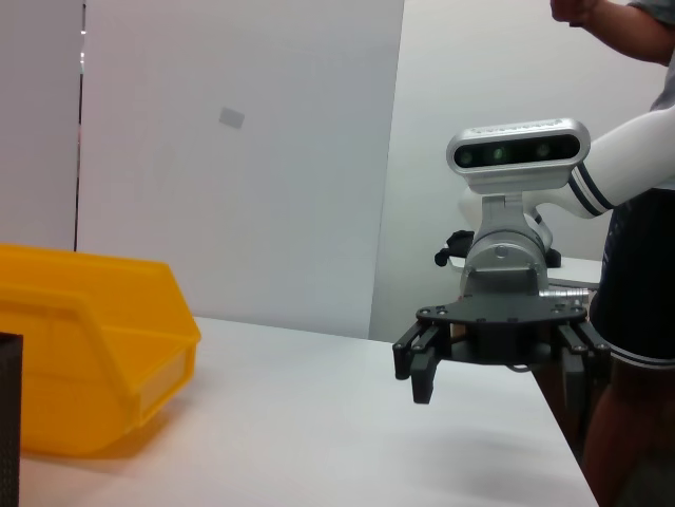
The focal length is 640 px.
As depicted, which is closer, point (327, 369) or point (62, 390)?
point (62, 390)

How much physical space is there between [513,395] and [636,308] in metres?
0.62

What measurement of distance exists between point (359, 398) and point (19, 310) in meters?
0.32

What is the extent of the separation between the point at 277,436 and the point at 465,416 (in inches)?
7.23

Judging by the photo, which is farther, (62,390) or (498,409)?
(498,409)

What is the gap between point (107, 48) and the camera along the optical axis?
2.748 ft

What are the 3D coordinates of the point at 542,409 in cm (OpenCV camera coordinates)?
(20.8, 15.0, 63.5)

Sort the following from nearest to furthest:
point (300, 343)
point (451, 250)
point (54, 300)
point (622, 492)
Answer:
1. point (54, 300)
2. point (300, 343)
3. point (622, 492)
4. point (451, 250)

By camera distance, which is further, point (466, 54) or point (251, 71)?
point (466, 54)

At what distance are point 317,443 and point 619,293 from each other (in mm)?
866

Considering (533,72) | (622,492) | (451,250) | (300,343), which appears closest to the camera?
(300,343)

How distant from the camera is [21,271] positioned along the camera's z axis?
21.83 inches

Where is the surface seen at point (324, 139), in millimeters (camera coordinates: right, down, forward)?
(-8, -149, 823)

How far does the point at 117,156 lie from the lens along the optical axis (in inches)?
33.74

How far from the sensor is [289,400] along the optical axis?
594mm

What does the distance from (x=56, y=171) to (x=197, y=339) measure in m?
0.40

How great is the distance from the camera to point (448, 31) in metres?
2.68

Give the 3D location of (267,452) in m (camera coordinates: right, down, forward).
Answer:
(-0.048, 0.148, 0.488)

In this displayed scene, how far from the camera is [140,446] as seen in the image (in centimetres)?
48.1

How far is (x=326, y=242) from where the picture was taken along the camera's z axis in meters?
0.84

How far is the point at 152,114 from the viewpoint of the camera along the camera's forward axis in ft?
2.77

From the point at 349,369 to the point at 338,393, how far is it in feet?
0.25

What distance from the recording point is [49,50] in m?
0.77
